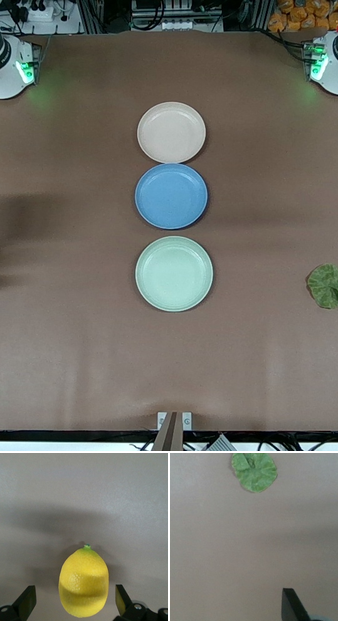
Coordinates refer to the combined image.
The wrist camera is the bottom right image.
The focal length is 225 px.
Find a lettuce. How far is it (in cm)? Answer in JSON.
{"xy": [254, 468], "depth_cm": 59.5}
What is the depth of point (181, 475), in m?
0.61
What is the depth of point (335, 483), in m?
0.60
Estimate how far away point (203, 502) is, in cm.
61.4
